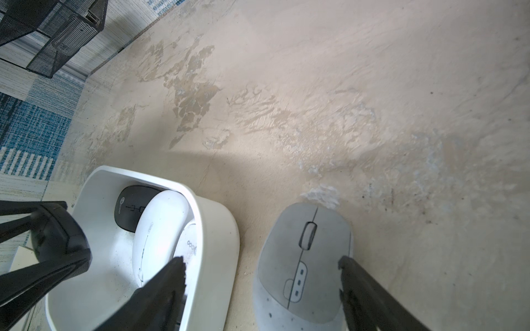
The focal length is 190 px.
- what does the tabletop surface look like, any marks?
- It's beige with uneven, worn-looking blotches and patches.
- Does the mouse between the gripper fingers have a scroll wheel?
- Yes, it has a scroll wheel on top.
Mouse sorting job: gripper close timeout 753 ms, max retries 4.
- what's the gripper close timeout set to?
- 753 ms
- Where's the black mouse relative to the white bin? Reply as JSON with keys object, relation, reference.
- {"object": "black mouse", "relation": "in", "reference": "white bin"}
